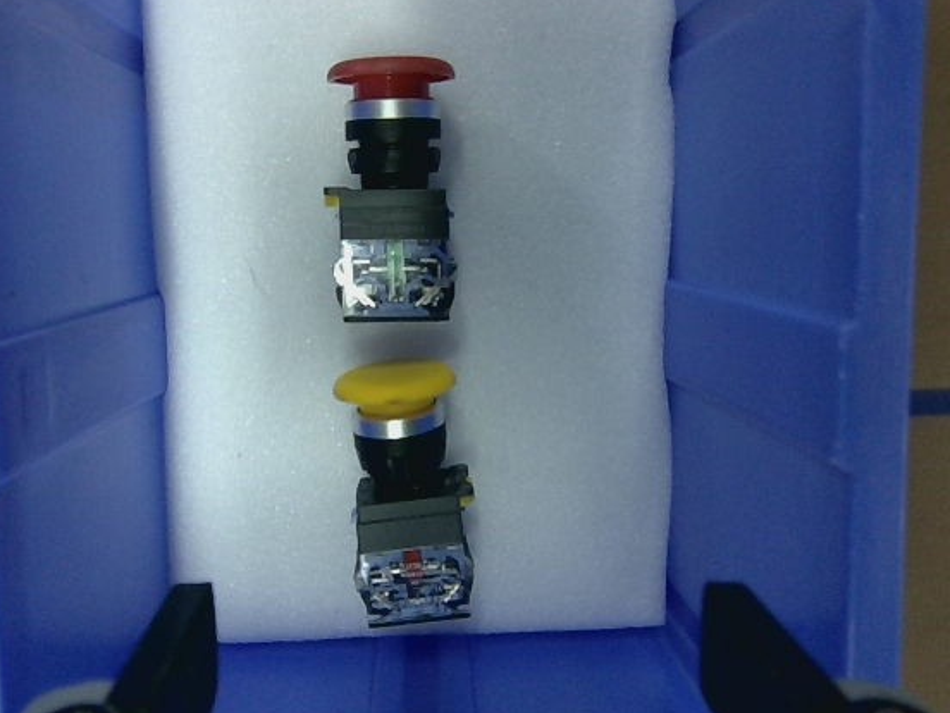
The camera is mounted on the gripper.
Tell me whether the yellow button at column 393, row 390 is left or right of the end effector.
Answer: left
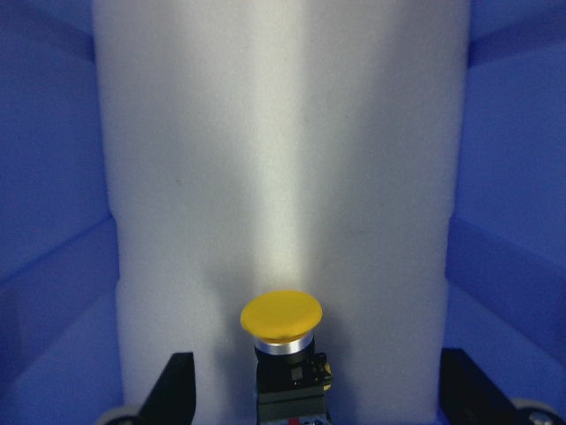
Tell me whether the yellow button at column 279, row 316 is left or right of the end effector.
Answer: left
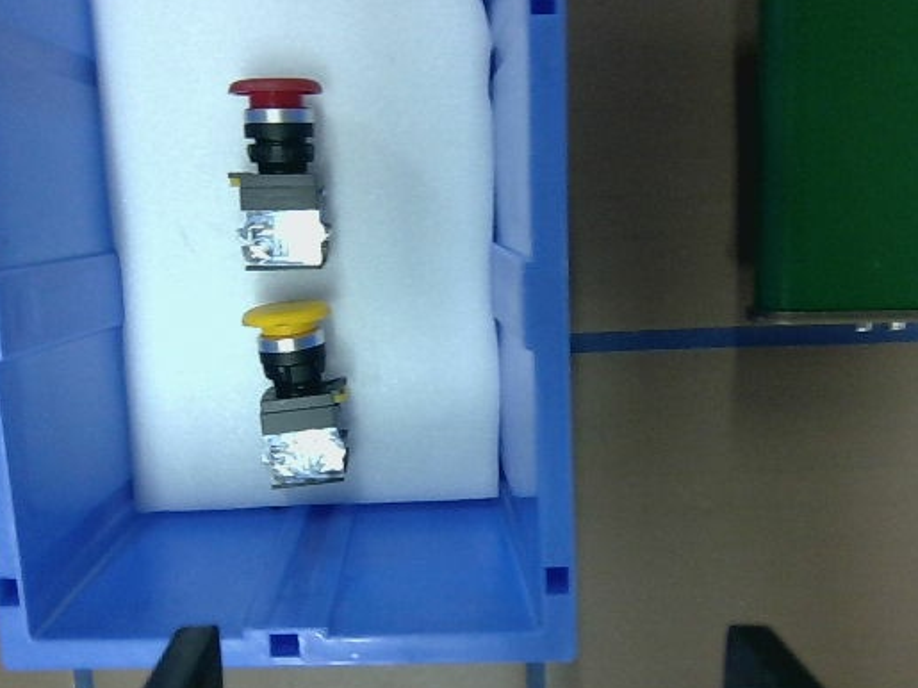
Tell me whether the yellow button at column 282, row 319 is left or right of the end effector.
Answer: left
